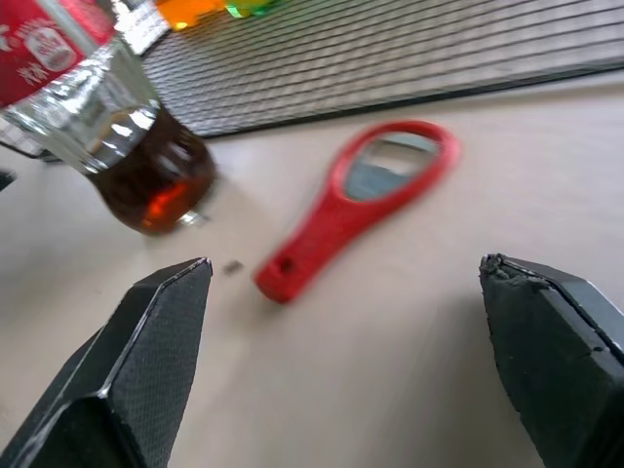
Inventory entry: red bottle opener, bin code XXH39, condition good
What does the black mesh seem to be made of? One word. Metal
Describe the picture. A red bottle opener lies on a pale surface between two dark gripper fingers, with a bottle of dark liquid and a black wire mesh behind it.
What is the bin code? XXH39
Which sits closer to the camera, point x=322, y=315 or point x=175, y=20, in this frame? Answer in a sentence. Of the two, point x=322, y=315 and point x=175, y=20, the one nearest the camera is point x=322, y=315.
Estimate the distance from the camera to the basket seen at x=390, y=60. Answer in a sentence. The z-distance from the camera to the basket seen at x=390, y=60 is 18.2 cm.
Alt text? Gripper over a red bottle opener
